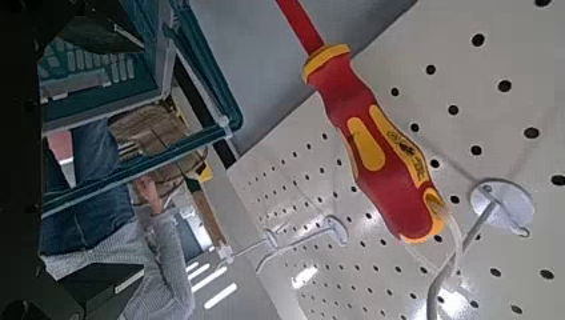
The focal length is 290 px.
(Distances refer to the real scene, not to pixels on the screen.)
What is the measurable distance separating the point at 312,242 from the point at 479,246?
0.675ft

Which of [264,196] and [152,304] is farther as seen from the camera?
[152,304]

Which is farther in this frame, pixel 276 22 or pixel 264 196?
pixel 264 196

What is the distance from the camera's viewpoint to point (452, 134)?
0.186 metres

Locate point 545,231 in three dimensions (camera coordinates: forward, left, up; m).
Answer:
(0.168, -0.153, -0.040)

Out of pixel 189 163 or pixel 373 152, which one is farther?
pixel 189 163

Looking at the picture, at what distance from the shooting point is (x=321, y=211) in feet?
1.089

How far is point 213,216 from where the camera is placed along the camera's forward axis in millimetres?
434

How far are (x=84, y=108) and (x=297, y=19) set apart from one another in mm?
286

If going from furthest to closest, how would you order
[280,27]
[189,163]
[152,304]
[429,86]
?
[189,163], [152,304], [280,27], [429,86]

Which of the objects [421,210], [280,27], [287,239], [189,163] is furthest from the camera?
[189,163]

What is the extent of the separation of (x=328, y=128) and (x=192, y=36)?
0.139 meters

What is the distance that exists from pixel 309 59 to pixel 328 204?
20.7 cm

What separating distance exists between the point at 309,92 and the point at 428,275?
20.8 cm

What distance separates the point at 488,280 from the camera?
20.7 cm

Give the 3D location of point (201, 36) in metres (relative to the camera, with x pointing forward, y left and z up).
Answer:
(0.229, 0.066, 0.101)

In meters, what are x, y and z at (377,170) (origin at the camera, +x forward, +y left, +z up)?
(0.126, -0.041, -0.003)

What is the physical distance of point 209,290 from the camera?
3.342 metres

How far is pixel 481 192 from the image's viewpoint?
183 millimetres

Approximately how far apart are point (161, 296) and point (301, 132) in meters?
1.245

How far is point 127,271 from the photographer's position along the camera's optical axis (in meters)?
0.121

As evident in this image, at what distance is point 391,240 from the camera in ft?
0.870

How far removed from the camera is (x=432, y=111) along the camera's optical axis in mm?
191
